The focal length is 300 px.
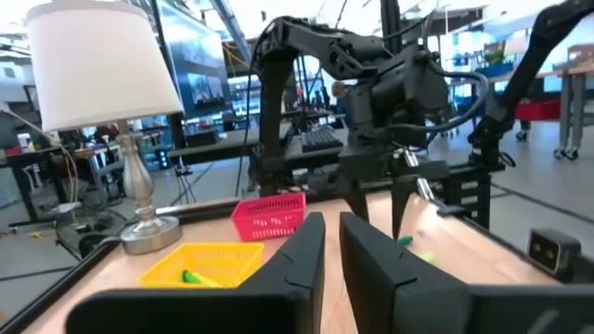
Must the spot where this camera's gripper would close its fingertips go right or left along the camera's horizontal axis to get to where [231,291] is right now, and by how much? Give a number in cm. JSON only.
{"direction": "left", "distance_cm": 1.8}

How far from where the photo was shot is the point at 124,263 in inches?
23.89

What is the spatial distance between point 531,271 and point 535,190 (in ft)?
9.681

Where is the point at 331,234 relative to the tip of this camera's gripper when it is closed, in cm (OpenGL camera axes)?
(5.5, -11.0, -49.5)

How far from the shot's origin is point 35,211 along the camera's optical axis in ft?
11.699

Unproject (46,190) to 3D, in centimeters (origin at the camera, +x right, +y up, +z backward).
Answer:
(-325.6, -26.6, -383.2)

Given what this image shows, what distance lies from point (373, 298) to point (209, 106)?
1.405 meters

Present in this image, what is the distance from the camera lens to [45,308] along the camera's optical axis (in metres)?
0.481

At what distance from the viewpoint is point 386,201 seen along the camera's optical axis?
730 mm

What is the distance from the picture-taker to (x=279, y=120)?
0.697 metres

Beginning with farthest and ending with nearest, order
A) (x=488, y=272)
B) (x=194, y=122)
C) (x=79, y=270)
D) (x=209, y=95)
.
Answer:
(x=209, y=95)
(x=194, y=122)
(x=79, y=270)
(x=488, y=272)

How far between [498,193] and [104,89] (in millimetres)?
3191

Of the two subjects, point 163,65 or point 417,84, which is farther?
point 163,65

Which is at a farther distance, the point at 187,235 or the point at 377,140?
the point at 187,235

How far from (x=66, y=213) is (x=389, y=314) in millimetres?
3943

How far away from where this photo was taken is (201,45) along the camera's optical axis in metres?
1.429

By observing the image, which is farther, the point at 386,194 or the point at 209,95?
the point at 209,95

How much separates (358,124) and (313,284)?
349mm

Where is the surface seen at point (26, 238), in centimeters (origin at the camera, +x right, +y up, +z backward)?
(-311.8, -78.7, -339.7)

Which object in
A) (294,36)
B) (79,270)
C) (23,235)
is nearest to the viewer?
(294,36)

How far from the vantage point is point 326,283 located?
1.464 ft

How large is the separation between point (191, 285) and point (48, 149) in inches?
159.48

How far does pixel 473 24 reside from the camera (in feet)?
16.390

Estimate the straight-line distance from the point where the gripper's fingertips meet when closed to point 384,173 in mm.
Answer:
274

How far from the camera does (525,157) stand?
145.46 inches

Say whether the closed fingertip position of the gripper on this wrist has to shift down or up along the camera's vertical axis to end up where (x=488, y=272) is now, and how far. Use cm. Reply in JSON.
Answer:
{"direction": "down", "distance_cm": 12.3}

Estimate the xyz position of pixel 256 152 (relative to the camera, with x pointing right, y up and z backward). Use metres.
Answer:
(-0.107, 0.044, -0.757)
